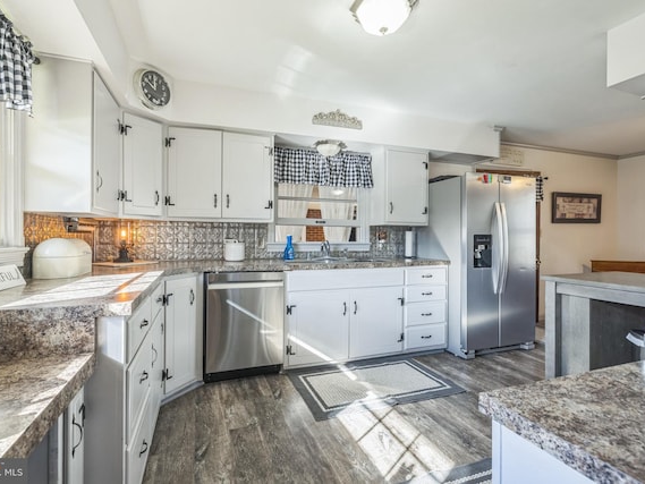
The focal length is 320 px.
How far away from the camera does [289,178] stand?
3375 mm

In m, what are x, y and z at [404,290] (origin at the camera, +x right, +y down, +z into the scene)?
(0.80, 0.48, 3.23)

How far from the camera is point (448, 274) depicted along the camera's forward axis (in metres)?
3.43

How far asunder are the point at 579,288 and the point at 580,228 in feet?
12.9

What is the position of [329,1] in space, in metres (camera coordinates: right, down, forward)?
(0.03, -1.32, 1.78)

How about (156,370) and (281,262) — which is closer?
(156,370)

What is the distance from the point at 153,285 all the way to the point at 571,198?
5613 millimetres

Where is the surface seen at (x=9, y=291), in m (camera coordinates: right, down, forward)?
(-1.35, 0.22, 1.36)

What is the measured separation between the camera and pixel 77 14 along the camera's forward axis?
4.52 ft

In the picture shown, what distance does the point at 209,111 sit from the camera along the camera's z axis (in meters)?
2.68

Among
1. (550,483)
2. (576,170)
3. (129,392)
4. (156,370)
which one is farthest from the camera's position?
(576,170)

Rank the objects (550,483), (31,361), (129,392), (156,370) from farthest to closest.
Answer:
(156,370), (129,392), (31,361), (550,483)

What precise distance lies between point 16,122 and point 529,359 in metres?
4.35

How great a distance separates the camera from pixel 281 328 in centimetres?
273

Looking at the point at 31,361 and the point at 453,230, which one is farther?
the point at 453,230

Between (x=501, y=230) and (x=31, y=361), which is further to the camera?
(x=501, y=230)

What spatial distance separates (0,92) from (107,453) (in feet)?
5.05

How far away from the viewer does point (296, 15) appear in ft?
6.21

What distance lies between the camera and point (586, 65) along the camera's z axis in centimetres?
248

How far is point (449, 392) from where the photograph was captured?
2492 mm

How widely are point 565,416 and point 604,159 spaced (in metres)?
6.18

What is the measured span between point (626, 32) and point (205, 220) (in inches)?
123

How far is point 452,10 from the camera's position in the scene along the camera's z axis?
6.11 ft
